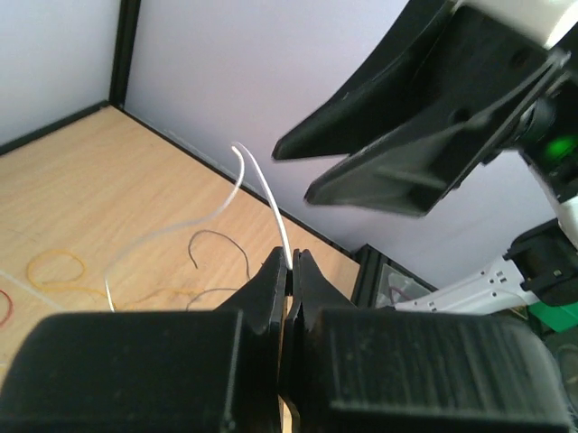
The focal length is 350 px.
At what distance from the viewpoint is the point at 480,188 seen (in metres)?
0.733

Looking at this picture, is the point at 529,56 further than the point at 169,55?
No

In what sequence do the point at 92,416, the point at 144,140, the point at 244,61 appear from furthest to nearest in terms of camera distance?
the point at 144,140 > the point at 244,61 > the point at 92,416

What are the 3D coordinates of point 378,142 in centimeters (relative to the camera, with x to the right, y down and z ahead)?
(4.5, -3.8, 17.6)

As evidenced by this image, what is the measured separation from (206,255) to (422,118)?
22.44 inches

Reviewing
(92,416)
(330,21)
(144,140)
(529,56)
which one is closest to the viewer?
(92,416)

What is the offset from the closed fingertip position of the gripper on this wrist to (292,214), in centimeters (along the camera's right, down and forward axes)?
(1.4, -2.7, 78.7)

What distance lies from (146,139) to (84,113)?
15.1 centimetres

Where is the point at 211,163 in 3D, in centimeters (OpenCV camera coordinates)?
(-19.8, -13.8, 90.4)

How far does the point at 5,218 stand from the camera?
55.9 centimetres

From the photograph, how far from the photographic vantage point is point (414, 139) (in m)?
0.171

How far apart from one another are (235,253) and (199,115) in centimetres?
36.6

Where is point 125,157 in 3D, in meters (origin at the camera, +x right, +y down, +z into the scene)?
(-0.348, -0.128, 0.750)

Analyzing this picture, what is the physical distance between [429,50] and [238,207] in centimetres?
64.4

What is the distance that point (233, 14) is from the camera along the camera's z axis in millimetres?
691

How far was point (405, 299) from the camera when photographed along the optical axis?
2.784 feet

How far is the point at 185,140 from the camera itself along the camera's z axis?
2.983ft

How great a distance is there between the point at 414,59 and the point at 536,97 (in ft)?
0.206

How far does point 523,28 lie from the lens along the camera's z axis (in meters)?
0.157

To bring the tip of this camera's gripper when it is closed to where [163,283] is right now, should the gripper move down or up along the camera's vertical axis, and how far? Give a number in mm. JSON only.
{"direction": "down", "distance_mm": 96}

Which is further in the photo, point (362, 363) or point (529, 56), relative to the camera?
point (529, 56)

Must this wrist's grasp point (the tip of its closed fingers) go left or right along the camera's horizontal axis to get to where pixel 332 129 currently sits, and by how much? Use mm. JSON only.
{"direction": "right", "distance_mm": 31}

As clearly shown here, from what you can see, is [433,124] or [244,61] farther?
[244,61]

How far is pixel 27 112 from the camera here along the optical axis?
0.675 metres

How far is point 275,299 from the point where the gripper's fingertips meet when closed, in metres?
0.062

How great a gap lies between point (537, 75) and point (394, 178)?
3.02 inches

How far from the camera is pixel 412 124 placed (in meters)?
0.172
